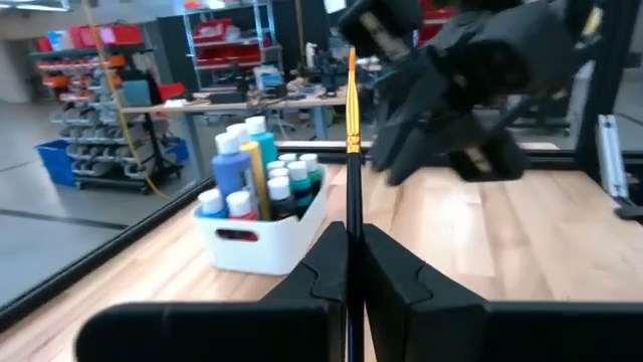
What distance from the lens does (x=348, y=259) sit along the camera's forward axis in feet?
0.268

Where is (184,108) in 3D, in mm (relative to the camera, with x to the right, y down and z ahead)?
(-993, -538, 2300)

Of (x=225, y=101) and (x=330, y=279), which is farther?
(x=225, y=101)

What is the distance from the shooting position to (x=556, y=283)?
0.360m

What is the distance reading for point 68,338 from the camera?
34.3 cm

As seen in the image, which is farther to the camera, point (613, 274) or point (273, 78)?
point (273, 78)

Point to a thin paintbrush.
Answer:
[352,121]

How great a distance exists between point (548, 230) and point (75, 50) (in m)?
3.259

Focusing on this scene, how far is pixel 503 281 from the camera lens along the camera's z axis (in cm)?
37.0

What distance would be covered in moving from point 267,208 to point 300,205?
50mm

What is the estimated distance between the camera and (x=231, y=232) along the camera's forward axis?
402 millimetres

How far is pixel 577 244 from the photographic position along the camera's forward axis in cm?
41.9

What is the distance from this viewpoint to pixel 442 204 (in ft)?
1.800

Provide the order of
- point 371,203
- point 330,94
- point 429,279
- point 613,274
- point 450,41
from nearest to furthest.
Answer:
point 429,279
point 450,41
point 613,274
point 371,203
point 330,94

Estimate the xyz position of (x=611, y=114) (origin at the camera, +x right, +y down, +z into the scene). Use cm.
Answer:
(50.7, -12.3, 56.8)

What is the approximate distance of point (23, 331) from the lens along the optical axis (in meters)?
0.357

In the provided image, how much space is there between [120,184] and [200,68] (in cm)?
242.5

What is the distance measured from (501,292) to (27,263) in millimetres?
2653
